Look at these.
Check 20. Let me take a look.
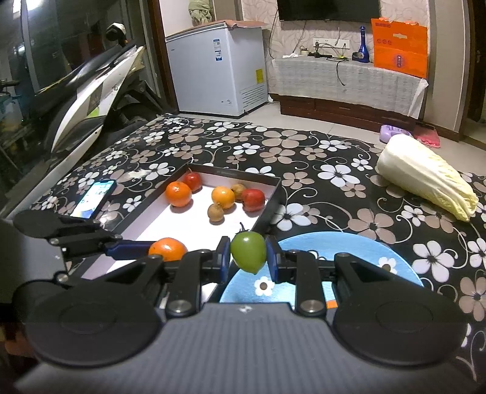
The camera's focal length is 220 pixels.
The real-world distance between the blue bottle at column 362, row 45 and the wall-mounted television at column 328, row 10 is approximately 0.44 metres.
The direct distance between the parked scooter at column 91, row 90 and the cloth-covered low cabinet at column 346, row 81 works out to 1.64 metres.
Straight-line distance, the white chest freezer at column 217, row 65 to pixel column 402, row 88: 1.47 metres.
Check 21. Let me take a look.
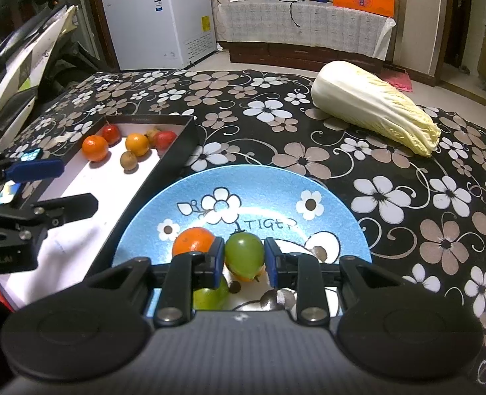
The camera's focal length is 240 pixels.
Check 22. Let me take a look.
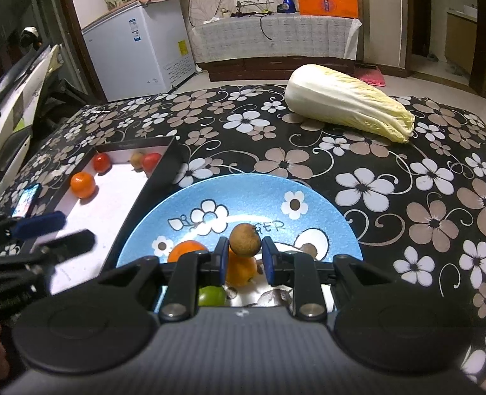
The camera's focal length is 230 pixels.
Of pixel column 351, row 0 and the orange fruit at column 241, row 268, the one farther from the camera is pixel column 351, row 0.
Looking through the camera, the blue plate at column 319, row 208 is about 0.20 metres away.
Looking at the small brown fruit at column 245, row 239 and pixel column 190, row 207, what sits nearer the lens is the small brown fruit at column 245, row 239.
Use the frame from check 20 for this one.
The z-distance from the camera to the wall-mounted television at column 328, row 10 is 1.40 metres.
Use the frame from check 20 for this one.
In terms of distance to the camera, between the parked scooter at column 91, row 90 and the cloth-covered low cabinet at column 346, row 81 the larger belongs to the cloth-covered low cabinet.
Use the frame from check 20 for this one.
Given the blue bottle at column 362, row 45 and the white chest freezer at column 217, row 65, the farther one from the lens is the white chest freezer.
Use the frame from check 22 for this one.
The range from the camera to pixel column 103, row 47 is 1.50 metres.
